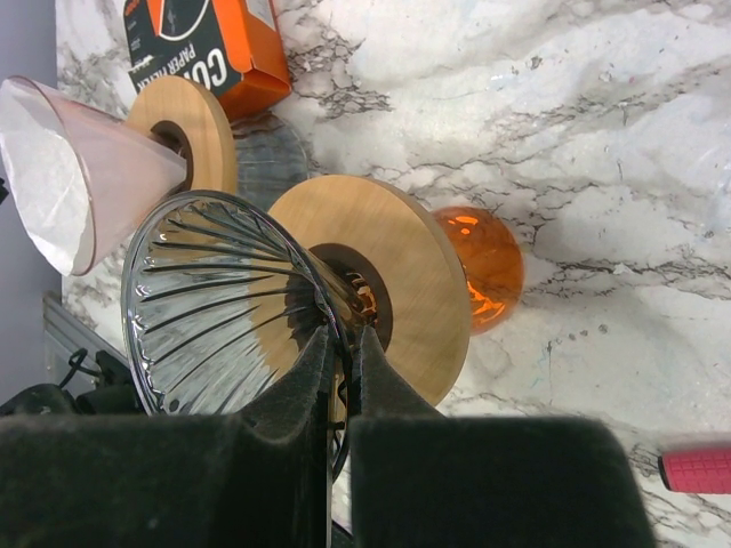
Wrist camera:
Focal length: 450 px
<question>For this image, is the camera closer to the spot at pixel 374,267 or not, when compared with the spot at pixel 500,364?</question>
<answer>Yep</answer>
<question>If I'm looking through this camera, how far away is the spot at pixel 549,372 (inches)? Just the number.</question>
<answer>11.5</answer>
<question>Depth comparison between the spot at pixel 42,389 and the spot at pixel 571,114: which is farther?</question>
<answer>spot at pixel 42,389</answer>
